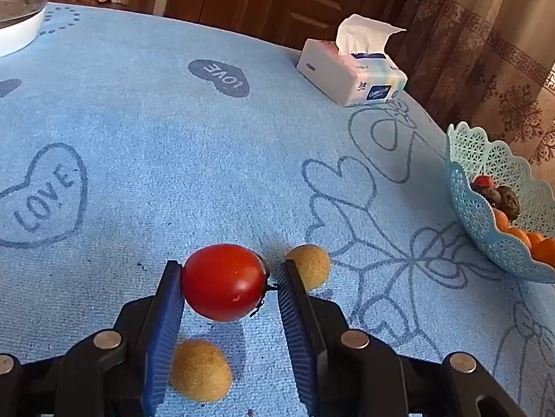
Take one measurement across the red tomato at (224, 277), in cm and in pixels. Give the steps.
Physical size ≈ 2.6 cm
Edge pixels: (224, 243), (224, 322)
Size in pixels = 322 − 243 = 79 px
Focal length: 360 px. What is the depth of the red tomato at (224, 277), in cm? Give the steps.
Depth = focal length × physical size ÷ size in pixels = 360 × 2.6 ÷ 79 = 11.8 cm
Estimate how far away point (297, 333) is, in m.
0.087
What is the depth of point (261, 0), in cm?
116.6
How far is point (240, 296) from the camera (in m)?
0.108
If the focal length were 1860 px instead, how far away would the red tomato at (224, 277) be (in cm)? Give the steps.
Depth = focal length × physical size ÷ size in pixels = 1860 × 2.6 ÷ 79 = 61.2 cm
